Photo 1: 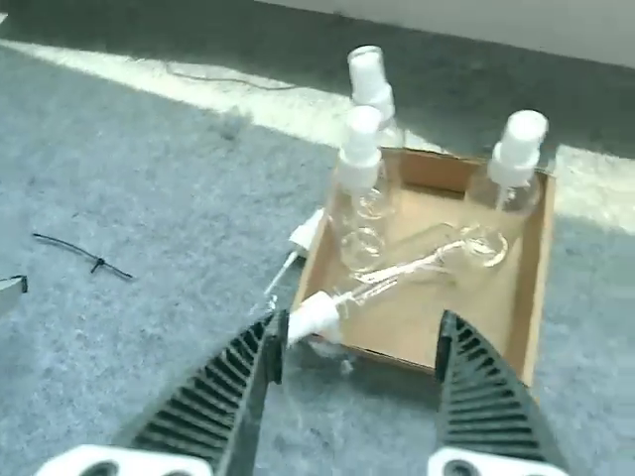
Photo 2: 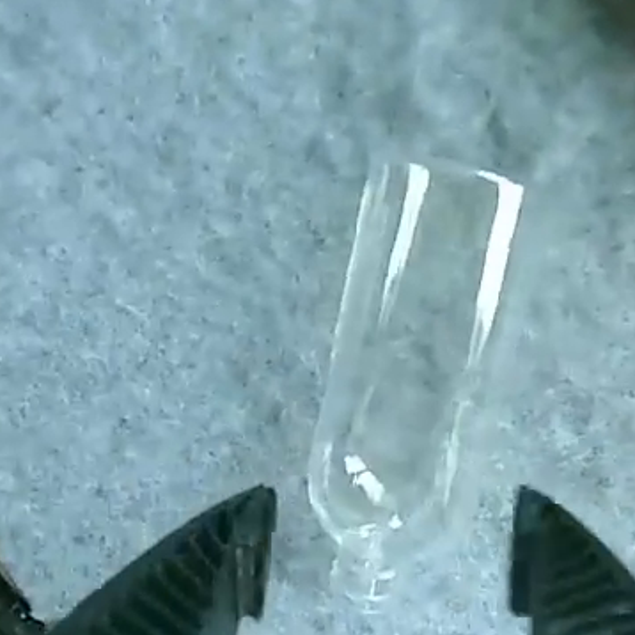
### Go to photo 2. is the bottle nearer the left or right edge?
right

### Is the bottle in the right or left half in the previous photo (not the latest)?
right

